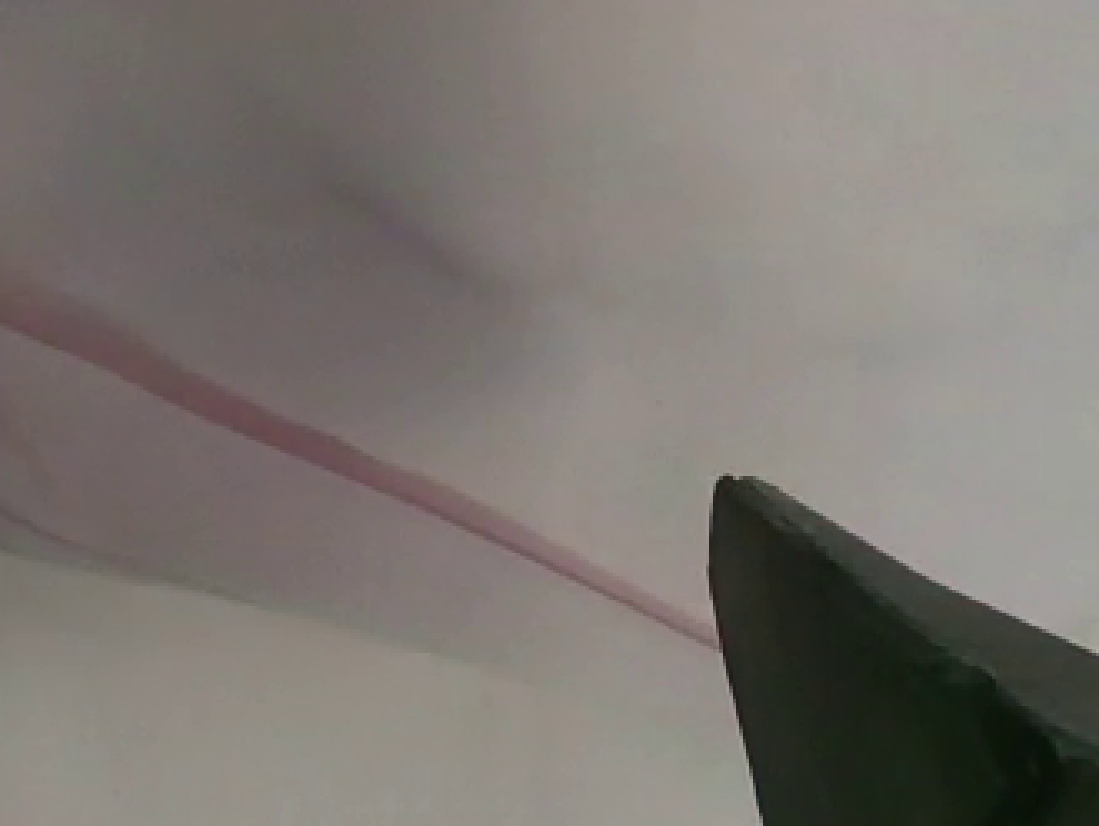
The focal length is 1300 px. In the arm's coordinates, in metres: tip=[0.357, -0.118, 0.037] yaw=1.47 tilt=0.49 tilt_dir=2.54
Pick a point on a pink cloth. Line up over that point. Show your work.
Pink cloth: at (551, 4)
Where the gripper would land: (283, 396)
Offset right in the image: about 0.034 m
Offset up in the image: about 0.050 m
Image right, in the arm's axes = (cos(yaw), sin(yaw)) = (cos(1.47), sin(1.47)) = (0.101, 0.995)
Image up, in the arm's axes = (-sin(yaw), cos(yaw)) = (-0.995, 0.101)
Move = offset right * image right + offset up * image up = 0.034 * (0.101, 0.995) + 0.050 * (-0.995, 0.101) = (-0.046, 0.039) m
New position = tip + move = (0.357, -0.118) + (-0.046, 0.039) = (0.311, -0.079) m
Length of the move = sqrt((-0.046)^2 + 0.039^2) = 0.060 m
Lined up before moving (within 0.02 m)? 0.060 >= 0.02, so no
